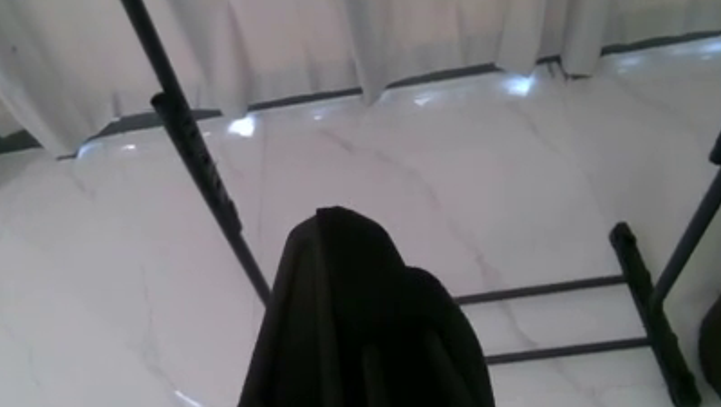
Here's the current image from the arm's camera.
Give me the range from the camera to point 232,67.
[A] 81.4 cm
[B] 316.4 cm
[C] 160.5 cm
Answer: C
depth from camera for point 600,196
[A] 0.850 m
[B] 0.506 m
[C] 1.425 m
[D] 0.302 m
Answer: C
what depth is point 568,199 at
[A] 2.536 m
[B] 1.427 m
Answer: B
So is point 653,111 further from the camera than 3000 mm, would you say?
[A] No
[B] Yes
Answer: A
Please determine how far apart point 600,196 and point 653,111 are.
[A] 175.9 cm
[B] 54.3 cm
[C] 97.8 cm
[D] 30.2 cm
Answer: D
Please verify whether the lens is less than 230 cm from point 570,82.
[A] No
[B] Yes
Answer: B
